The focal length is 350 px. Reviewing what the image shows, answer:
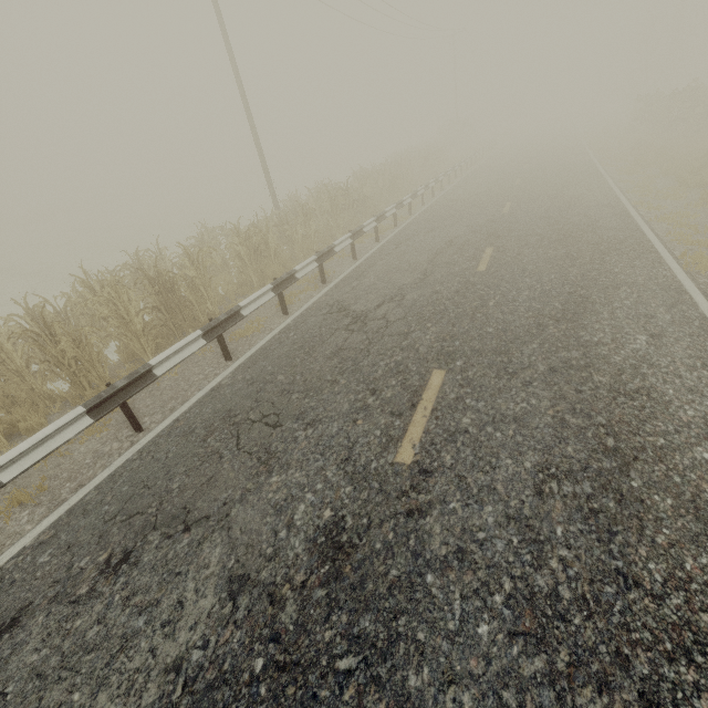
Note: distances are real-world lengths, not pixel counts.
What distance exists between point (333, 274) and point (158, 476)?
291 inches

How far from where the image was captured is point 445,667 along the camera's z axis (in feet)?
7.62

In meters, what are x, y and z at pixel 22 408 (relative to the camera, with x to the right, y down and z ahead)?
(-5.85, 0.97, 6.25)

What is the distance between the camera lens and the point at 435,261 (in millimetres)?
9234

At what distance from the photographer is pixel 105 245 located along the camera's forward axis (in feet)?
90.0

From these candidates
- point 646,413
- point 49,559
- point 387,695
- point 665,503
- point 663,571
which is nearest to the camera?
point 387,695

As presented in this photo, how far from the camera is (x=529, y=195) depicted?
47.2ft

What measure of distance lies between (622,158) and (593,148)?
6.76 metres

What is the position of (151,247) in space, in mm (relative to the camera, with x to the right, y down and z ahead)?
(-13091, -6884, 22828)

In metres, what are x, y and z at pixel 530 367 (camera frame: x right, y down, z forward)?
(2.42, 0.19, 4.86)

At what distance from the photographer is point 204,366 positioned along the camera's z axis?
22.7 ft

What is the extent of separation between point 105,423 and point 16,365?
2.34 meters

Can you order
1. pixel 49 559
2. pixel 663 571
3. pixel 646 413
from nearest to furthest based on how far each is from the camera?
pixel 663 571 < pixel 49 559 < pixel 646 413

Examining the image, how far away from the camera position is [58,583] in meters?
3.30

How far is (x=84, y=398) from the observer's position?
6191 millimetres

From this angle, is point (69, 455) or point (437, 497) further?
point (69, 455)

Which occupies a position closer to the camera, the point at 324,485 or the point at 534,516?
the point at 534,516

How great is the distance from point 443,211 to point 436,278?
7.66 meters

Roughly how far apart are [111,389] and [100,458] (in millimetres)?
1117

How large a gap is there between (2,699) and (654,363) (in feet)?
23.7

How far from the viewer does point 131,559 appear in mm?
3377
